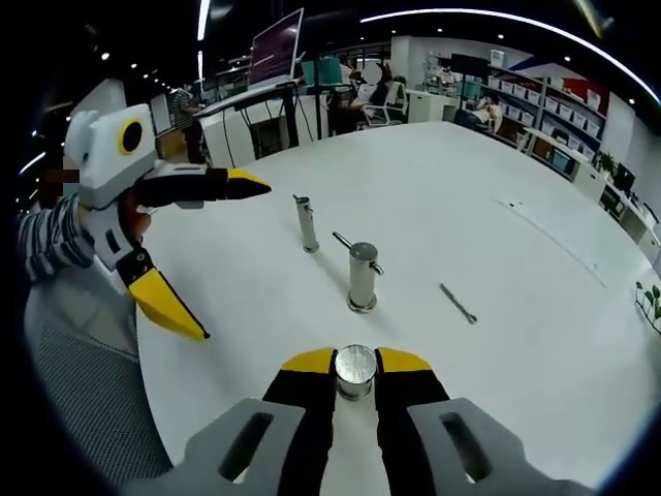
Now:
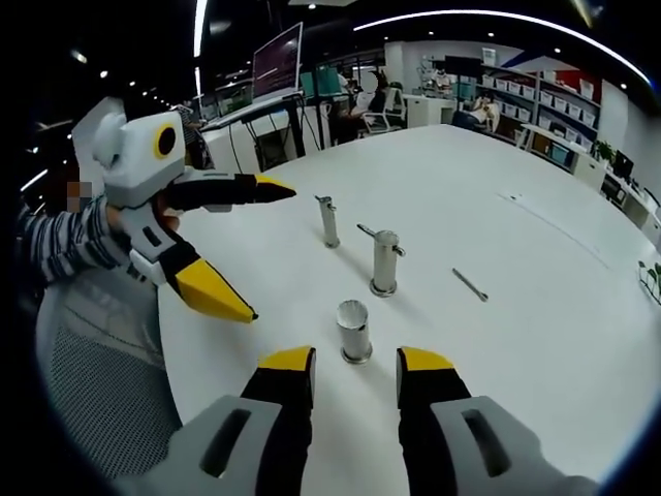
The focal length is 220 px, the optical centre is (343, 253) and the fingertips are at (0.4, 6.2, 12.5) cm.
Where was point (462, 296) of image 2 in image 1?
[449, 316]
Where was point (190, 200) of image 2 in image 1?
[160, 197]
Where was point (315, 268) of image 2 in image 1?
[291, 274]
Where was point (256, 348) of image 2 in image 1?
[226, 361]
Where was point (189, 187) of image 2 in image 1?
[159, 183]
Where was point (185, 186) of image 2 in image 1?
[155, 182]
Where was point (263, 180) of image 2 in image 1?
[236, 175]
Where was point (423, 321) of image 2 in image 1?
[405, 341]
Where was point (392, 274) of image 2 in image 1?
[371, 289]
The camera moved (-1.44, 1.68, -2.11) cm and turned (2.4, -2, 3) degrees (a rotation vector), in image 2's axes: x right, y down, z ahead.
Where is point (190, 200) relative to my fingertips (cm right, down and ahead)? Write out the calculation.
In image 1: (160, 197)
Lens distortion: too large to triangulate
Estimated depth ≈ 16.7 cm
Right of the camera ≈ -14.5 cm
Down from the camera ≈ -4.9 cm
Offset = (right, down, depth) - fingertips = (-14.5, -4.9, 16.7) - (0.4, 6.2, 12.5) = (-14.9, -11.1, 4.2) cm
Between the fingers? no
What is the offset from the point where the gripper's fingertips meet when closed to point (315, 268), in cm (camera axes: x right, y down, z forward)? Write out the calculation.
In image 1: (291, 274)
Lens distortion: small
With the camera's turn undone = (291, 274) rotated by (-2.4, 2, -3) degrees = (300, 286)
Disparity in y = 286 - 268 = 18 px
Pixels from centre = 286 - 253 = 33 px
Depth = (focal length × move down - pixels from centre × move ahead) / disparity = (220 × 1.68 - 33 × (-2.11)) / 18 = (369.6 - (-69.63)) / 18 = 439.23 / 18 = 24.4 cm
Right of the camera = (x - centre x) × depth / focal length = (315 - 343) × 24.4 / 220 = -3.1 cm
Down from the camera = (y - centre y) × depth / focal length = (268 - 253) × 24.4 / 220 = 1.7 cm
Offset = (right, down, depth) - fingertips = (-3.1, 1.7, 24.4) - (0.4, 6.2, 12.5) = (-3.5, -4.5, 11.9) cm
Between the fingers? no
